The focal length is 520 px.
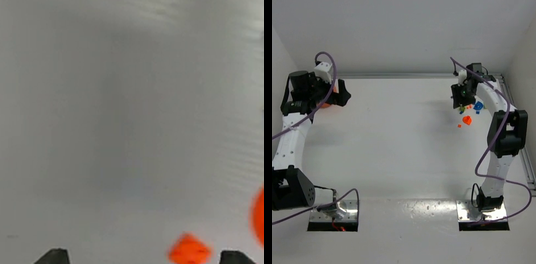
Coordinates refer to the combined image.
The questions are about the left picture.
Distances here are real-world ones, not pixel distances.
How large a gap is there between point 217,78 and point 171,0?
3.8cm

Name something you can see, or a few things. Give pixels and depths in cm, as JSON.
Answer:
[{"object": "small orange square", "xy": [189, 251], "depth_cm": 25.1}]

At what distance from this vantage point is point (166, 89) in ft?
0.761

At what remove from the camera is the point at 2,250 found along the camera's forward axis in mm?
264

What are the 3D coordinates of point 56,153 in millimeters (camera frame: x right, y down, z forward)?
(-36, 11, 246)

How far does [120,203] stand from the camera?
249 millimetres

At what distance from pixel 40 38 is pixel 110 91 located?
3.8 cm

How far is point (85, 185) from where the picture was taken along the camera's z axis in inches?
9.79

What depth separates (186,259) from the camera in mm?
252

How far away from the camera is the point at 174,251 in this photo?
252 millimetres

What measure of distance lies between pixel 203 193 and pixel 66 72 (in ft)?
0.275

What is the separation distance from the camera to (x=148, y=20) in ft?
0.739

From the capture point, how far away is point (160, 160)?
24.1 cm

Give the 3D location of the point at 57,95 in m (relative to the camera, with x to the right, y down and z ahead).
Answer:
(-0.033, -0.016, 0.239)

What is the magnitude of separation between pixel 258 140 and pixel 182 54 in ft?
0.167
